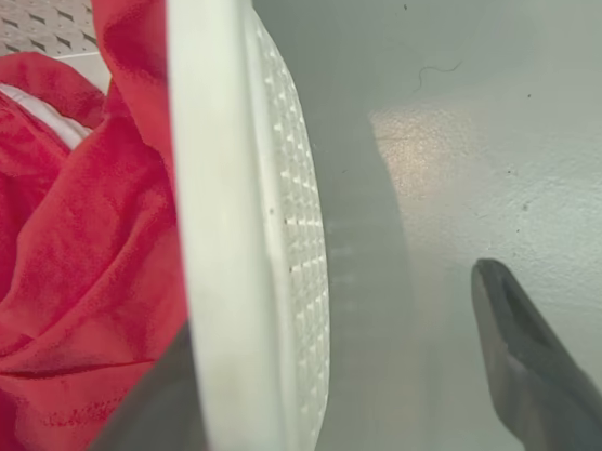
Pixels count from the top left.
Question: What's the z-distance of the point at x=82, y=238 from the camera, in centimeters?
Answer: ~18.3 centimeters

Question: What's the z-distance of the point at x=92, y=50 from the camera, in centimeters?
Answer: ~22.5 centimeters

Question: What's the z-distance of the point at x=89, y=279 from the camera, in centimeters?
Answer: ~18.1 centimeters

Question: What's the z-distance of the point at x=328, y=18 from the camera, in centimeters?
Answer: ~24.1 centimeters

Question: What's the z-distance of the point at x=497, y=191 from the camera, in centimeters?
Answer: ~21.1 centimeters

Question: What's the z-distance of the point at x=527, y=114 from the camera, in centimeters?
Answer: ~21.1 centimeters

